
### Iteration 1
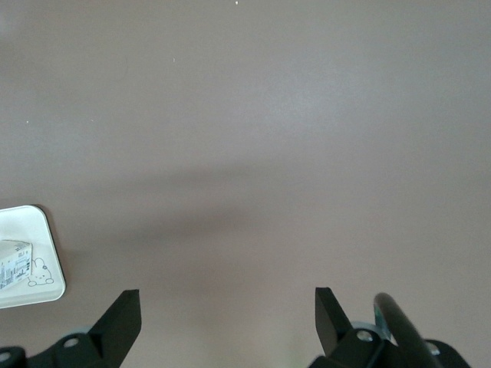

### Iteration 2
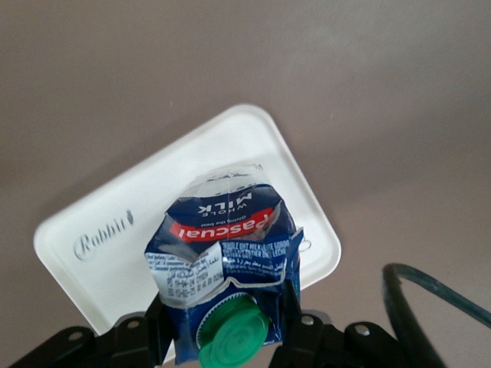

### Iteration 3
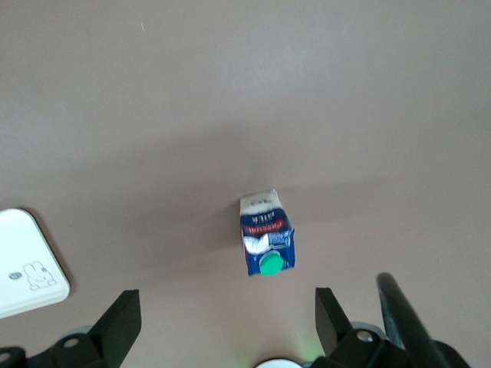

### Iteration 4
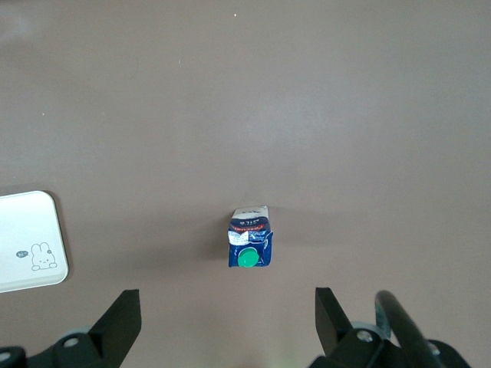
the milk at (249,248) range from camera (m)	0.501
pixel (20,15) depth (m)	0.630
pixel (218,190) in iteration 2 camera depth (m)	0.164
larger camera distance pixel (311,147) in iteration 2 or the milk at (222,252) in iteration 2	pixel (311,147) in iteration 2
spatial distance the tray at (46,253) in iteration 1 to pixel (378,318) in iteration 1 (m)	0.710
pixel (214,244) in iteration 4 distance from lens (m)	0.677
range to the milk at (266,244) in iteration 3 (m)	0.427
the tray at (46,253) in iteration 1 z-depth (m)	0.632
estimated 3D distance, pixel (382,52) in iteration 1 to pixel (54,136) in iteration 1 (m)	0.659
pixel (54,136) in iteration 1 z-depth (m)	0.595
